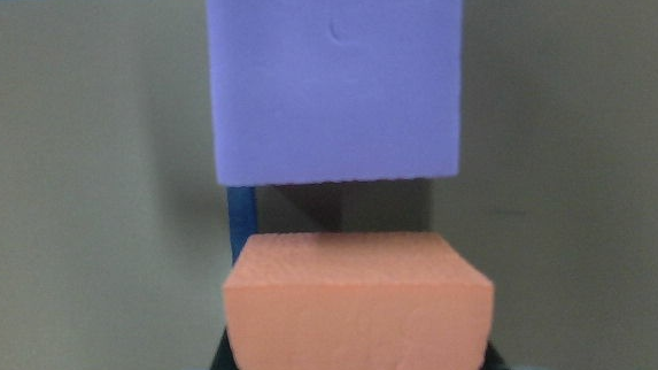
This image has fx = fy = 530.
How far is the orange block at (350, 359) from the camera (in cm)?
12.3
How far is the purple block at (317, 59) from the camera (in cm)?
11.5
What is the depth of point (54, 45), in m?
0.190
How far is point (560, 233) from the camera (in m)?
0.191
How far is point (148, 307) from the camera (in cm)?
20.2
